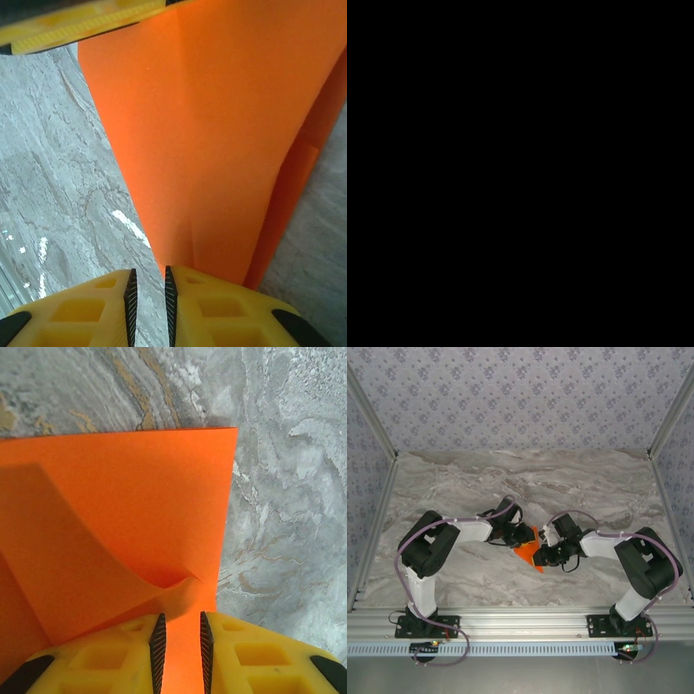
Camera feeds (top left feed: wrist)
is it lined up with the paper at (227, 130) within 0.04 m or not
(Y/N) N.
